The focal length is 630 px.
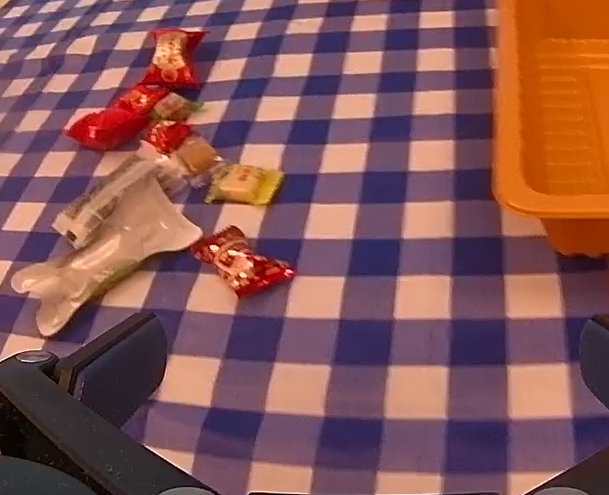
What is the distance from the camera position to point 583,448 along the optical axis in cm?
24.9

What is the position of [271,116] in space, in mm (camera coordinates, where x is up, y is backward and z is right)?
(92, -451, -24)

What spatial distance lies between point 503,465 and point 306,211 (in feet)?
0.62

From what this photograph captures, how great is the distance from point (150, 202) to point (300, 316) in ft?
0.41

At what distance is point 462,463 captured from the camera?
259mm

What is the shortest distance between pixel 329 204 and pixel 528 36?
19.3 cm

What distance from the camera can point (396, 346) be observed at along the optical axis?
307 millimetres

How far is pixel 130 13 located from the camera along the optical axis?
60.7cm

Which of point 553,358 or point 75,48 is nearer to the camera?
point 553,358

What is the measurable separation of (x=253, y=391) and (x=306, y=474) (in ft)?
0.17

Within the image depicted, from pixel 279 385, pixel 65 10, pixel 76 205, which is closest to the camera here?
pixel 279 385

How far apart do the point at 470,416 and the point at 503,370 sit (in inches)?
1.11

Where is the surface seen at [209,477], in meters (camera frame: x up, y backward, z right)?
(-0.105, -0.279, -0.045)

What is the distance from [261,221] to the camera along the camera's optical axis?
0.38 m

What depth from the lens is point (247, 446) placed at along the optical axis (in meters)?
0.29

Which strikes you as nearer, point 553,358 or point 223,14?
point 553,358

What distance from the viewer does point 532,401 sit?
10.64 inches

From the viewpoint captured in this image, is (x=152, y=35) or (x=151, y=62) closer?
(x=151, y=62)

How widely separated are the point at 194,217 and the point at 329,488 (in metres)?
0.20

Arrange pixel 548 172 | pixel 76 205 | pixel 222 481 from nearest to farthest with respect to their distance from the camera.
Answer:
1. pixel 222 481
2. pixel 548 172
3. pixel 76 205

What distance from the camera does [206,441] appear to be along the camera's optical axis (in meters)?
0.29

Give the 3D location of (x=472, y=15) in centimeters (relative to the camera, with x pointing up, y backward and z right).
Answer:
(18.8, -48.8, 13.6)

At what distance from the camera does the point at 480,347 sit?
0.30 metres
